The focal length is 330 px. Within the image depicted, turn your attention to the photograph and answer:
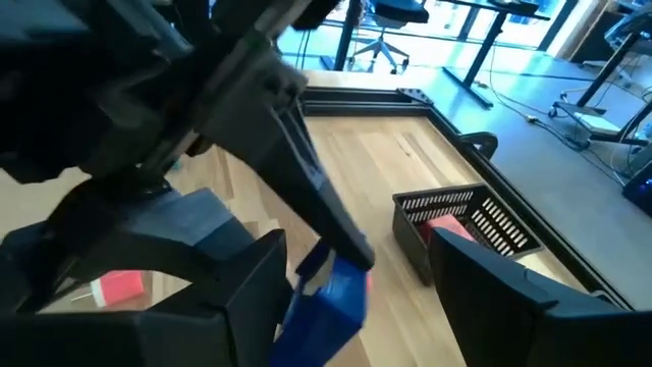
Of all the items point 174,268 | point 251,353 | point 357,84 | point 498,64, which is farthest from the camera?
point 498,64

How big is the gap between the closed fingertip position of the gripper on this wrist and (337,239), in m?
0.011

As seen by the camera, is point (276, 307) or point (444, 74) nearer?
point (276, 307)

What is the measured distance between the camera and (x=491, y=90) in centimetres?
327.8

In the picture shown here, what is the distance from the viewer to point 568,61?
434.4 centimetres

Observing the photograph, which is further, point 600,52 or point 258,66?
point 600,52

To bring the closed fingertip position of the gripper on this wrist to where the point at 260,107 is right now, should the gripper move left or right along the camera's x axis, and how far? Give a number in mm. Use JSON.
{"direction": "left", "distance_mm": 31}

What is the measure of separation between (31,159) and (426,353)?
0.330 m

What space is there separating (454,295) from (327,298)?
3.4cm

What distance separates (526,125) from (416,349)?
3178 millimetres

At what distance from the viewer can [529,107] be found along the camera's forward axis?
3136 millimetres

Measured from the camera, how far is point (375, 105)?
0.635m

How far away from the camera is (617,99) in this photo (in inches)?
130.96

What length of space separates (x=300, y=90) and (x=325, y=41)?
3.226 m

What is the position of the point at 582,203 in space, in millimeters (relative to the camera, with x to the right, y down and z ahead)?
(1715, 129, 2242)

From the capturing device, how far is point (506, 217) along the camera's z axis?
42.3cm

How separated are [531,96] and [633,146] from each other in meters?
0.953

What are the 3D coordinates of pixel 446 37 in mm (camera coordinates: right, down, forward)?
(1318, -1699, 3782)

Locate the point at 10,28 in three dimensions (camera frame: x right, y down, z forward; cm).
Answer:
(-6.4, -3.1, 6.6)

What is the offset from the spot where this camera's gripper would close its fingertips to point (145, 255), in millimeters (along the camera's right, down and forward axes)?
(-73, 5, 0)

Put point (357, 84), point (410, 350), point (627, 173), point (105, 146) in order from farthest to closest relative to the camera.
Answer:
1. point (627, 173)
2. point (357, 84)
3. point (410, 350)
4. point (105, 146)

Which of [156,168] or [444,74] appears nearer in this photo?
[156,168]

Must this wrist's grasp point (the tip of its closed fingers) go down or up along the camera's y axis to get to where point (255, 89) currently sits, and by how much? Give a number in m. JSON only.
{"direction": "up", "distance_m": 0.045}

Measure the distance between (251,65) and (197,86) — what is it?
0.070 ft

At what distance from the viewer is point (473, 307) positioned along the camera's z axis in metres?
0.079

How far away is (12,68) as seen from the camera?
0.235 ft

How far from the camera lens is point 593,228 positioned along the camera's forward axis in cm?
205.9
